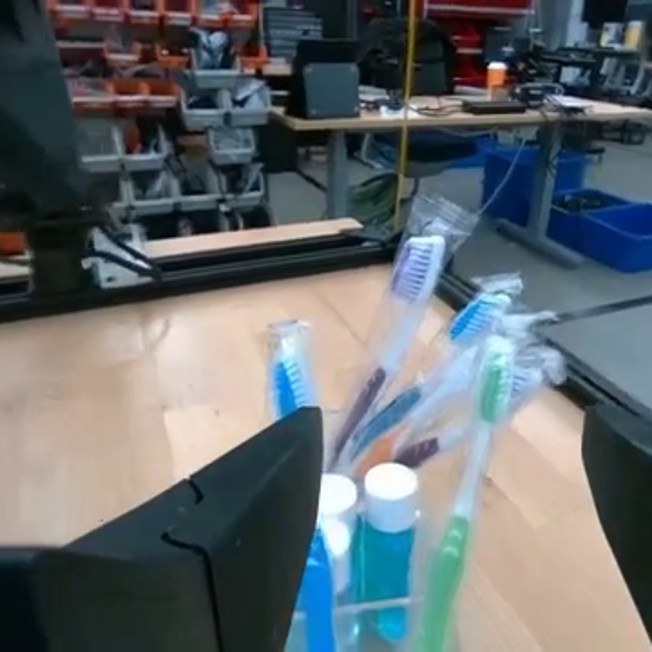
Query: Give the pixel coordinates of a white-capped tube. If it isn't there, say "n/a".
Result: (392, 489)
